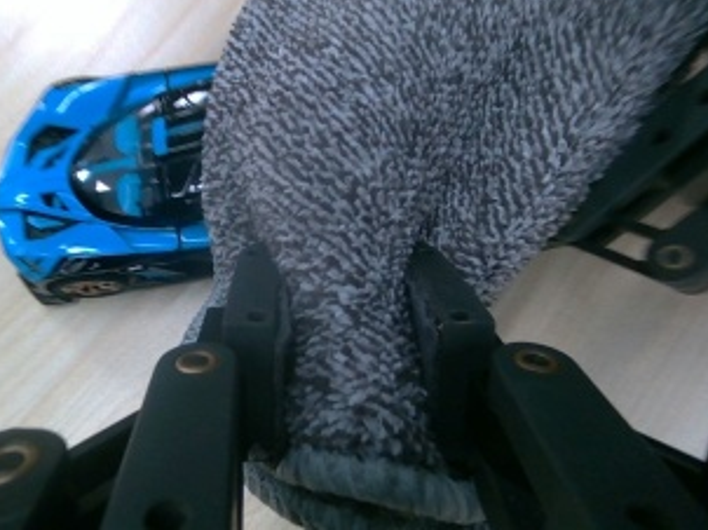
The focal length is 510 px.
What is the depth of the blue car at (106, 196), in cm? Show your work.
Real size: about 6.7 cm
Edges: (94, 79), (117, 292)
Size in the image = sqrt((117 - 94)^2 + (292 - 79)^2) = 214 px
Distance = focal length * real size / size in the image = 510 * 6.7 / 214 = 16.0 cm
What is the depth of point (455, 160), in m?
0.096
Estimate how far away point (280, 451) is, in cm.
7.9
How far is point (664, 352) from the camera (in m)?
0.145
